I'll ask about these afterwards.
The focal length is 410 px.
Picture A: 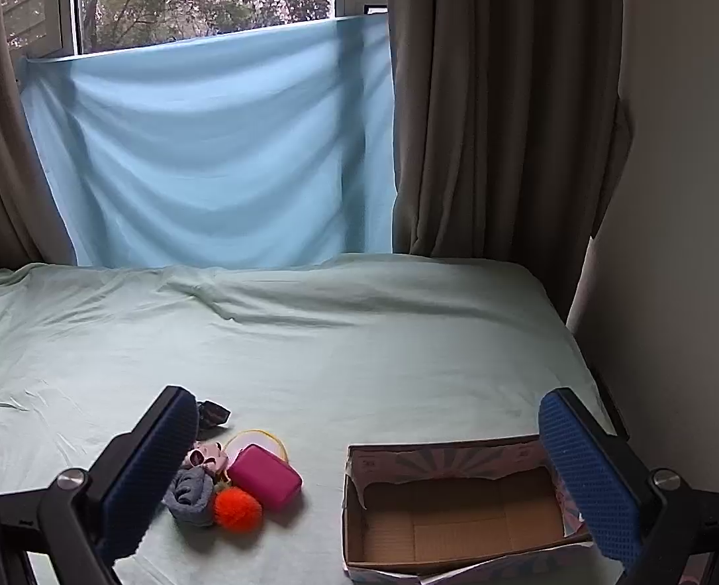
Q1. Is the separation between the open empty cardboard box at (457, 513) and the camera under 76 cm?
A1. Yes.

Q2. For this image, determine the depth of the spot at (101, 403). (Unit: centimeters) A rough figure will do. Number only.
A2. 67

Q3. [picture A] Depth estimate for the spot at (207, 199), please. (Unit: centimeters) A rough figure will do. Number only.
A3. 117

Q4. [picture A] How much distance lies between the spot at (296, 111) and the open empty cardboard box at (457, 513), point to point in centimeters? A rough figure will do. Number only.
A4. 101

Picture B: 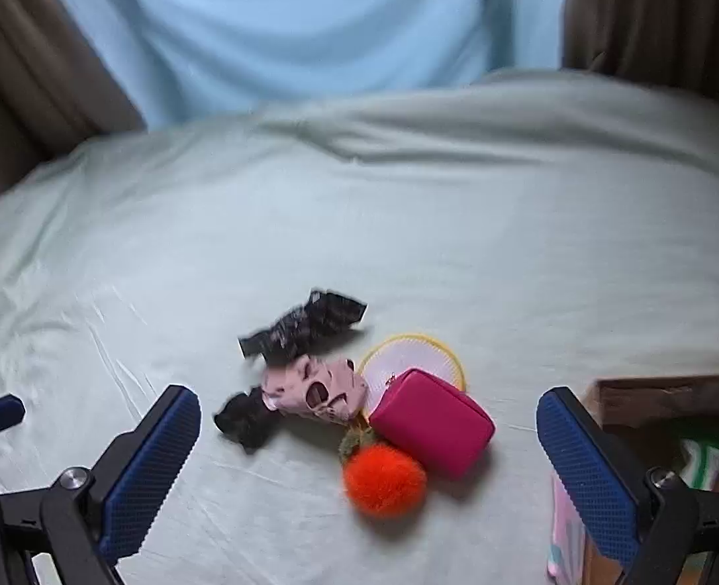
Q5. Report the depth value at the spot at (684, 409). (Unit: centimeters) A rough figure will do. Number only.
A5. 26

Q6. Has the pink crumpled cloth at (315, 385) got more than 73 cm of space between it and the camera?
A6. No.

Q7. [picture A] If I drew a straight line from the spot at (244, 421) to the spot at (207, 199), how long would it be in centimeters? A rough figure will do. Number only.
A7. 77

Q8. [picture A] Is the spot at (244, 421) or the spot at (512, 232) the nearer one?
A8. spot at (244, 421)

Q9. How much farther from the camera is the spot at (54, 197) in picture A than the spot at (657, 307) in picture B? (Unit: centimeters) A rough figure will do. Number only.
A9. 74

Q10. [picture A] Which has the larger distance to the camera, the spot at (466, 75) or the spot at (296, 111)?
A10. spot at (296, 111)

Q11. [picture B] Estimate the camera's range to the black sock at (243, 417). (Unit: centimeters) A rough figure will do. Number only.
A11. 40

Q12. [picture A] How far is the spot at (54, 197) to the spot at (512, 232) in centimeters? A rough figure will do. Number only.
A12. 151

